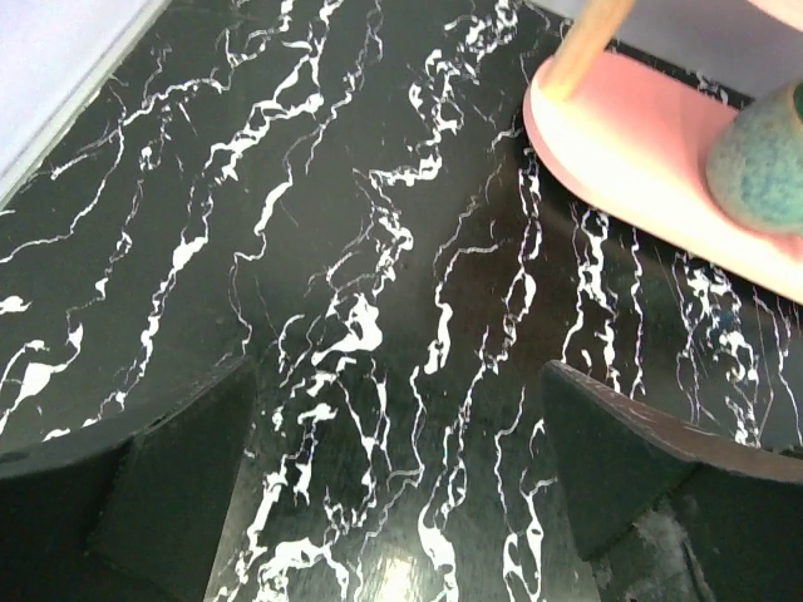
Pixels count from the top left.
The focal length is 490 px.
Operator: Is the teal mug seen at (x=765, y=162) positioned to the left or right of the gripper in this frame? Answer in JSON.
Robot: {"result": "right"}
